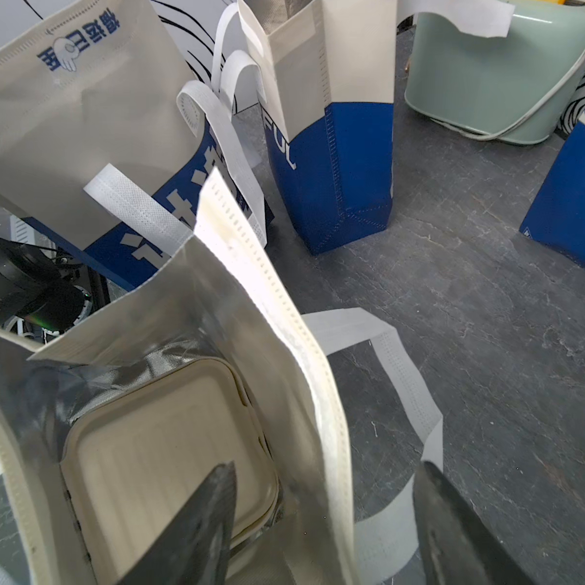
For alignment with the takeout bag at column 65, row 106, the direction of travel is left.
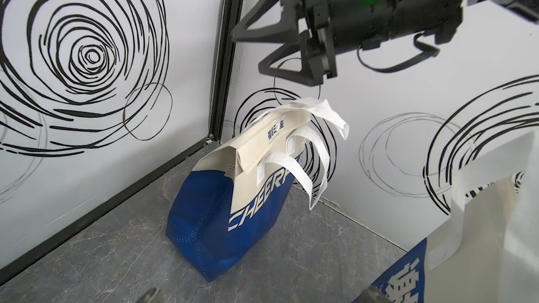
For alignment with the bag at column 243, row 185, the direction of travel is left.
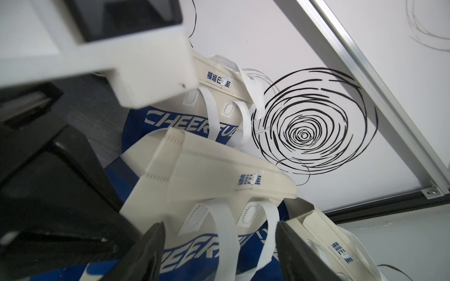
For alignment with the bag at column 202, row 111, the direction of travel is left.
